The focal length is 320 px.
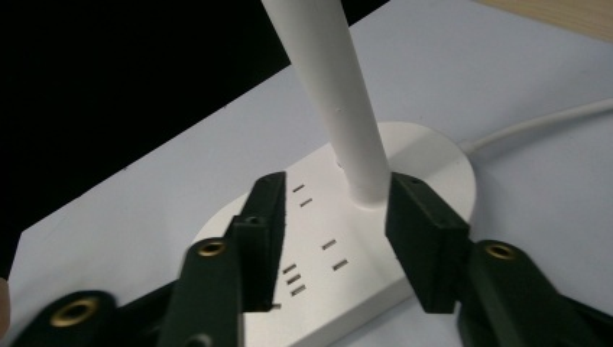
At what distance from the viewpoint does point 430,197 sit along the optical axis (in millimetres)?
84

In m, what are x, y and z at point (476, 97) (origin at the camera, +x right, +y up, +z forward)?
(0.124, 0.055, 0.228)

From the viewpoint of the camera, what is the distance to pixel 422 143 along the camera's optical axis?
0.183m

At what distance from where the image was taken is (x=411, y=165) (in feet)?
0.579

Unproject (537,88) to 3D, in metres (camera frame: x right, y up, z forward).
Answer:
(0.158, 0.058, 0.213)

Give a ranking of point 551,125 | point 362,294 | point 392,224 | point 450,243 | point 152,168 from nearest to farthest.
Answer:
point 450,243 → point 392,224 → point 362,294 → point 551,125 → point 152,168

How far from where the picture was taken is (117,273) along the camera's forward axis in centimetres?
25.4

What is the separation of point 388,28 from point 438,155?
0.201 metres

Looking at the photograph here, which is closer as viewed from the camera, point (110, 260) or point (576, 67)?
point (576, 67)

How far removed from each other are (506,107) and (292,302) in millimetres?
189

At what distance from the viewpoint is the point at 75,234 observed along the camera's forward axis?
1.000ft

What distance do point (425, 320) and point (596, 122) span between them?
0.507 ft

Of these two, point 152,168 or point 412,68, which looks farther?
point 152,168

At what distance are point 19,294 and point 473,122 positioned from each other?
0.409 metres

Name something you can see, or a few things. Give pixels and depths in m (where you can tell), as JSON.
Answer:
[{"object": "white cord", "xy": [535, 123]}, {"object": "pale bench", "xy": [143, 195], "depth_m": 0.301}]

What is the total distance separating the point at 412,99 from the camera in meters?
0.250

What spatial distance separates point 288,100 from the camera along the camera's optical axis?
30.8 cm

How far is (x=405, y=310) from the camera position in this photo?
0.534 ft
